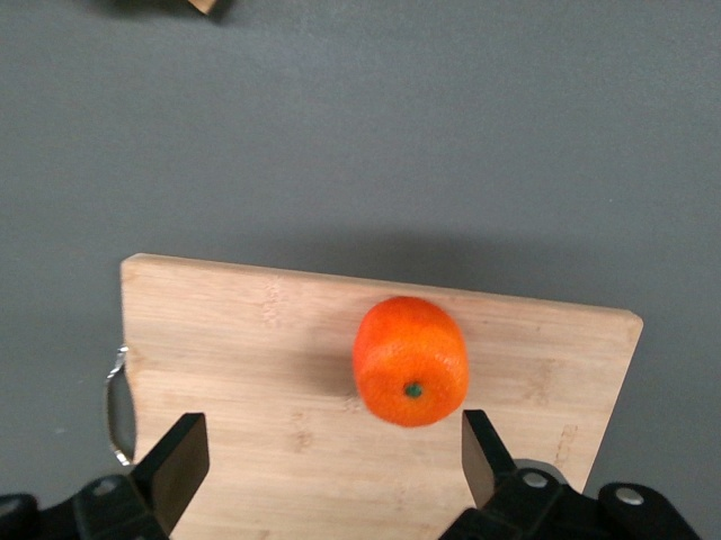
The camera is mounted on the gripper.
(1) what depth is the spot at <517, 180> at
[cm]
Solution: 26.5 centimetres
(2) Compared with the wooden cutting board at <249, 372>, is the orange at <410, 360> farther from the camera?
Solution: no
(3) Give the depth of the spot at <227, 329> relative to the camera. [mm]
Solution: 277 millimetres
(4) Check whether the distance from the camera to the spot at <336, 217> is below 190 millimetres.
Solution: no
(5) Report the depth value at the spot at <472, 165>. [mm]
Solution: 262 millimetres
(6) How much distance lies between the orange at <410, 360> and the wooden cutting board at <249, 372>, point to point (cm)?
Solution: 12.0 centimetres
